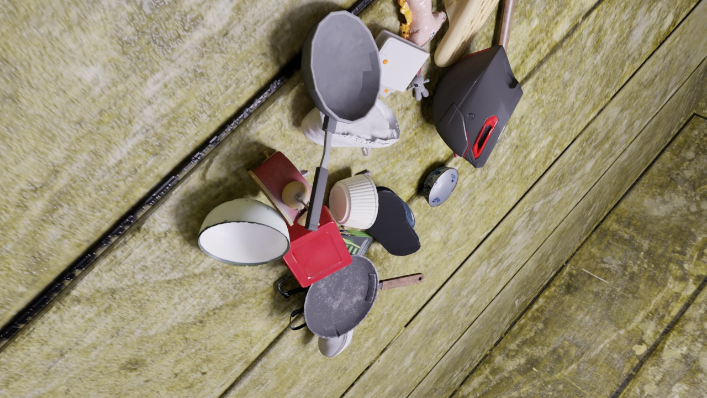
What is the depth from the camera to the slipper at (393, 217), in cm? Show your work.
Opposite edges: (377, 187), (415, 252)
True span across the line of sight ≈ 18.0 cm
Span in pixels = √((415 - 377)² + (252 - 187)²) = 75 px
Focal length ≈ 510 px
Depth = focal length · true span / span in pixels = 510 · 18.0 / 75 = 122.4 cm
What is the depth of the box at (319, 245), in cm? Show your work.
Opposite edges: (285, 263), (340, 233)
True span across the line of sight ≈ 12.7 cm
Span in pixels = √((340 - 285)² + (263 - 233)²) = 63 px
Depth = focal length · true span / span in pixels = 510 · 12.7 / 63 = 102.8 cm
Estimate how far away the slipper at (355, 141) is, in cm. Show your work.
Opposite edges: (304, 135), (397, 122)
True span across the line of sight ≈ 17.7 cm
Span in pixels = √((397 - 304)² + (135 - 122)²) = 94 px
Depth = focal length · true span / span in pixels = 510 · 17.7 / 94 = 96.0 cm
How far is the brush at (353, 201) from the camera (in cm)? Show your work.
Opposite edges: (359, 173), (359, 229)
True span across the line of sight ≈ 12.4 cm
Span in pixels = 229 - 173 = 56 px
Depth = focal length · true span / span in pixels = 510 · 12.4 / 56 = 112.9 cm
